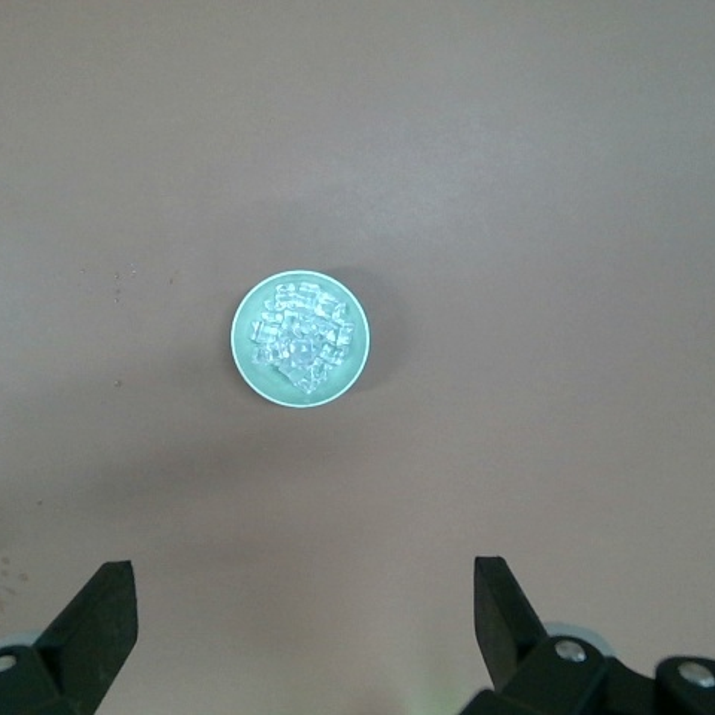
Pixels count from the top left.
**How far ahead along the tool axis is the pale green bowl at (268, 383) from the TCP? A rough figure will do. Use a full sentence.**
The axial distance from the jaws to the pale green bowl is 0.42 m.

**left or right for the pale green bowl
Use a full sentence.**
In this image, the pale green bowl sits on the gripper's left.

